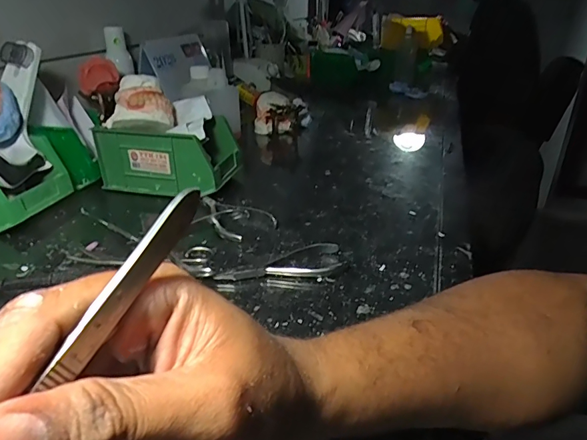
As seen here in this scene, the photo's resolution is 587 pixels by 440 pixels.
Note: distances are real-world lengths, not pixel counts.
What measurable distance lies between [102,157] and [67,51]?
0.392 meters

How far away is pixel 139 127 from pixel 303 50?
1103 mm

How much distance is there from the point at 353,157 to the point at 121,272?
2.050 ft

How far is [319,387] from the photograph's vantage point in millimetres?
183

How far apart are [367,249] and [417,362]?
0.805ft

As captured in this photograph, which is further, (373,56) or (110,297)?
(373,56)

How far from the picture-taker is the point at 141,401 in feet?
0.393

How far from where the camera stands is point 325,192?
0.592 metres

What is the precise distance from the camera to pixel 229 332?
0.497 ft

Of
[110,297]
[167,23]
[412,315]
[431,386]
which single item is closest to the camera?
[110,297]

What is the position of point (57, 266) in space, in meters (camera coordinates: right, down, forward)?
(-0.233, 0.046, 0.429)

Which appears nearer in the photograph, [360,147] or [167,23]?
[360,147]

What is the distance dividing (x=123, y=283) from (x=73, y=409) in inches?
1.44

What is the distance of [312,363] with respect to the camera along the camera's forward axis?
0.617ft

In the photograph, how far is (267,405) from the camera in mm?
147

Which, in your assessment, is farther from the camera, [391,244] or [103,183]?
[103,183]

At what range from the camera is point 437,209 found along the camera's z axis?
0.539 meters

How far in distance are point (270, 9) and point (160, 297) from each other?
1.399m

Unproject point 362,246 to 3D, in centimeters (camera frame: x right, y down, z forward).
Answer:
(7.3, 2.8, 46.0)

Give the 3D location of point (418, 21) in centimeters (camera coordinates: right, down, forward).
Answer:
(39.6, -62.9, 137.9)

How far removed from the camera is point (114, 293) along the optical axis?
13.0 cm

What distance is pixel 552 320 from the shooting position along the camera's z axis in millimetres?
258

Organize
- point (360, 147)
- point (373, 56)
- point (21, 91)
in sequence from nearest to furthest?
point (21, 91)
point (360, 147)
point (373, 56)
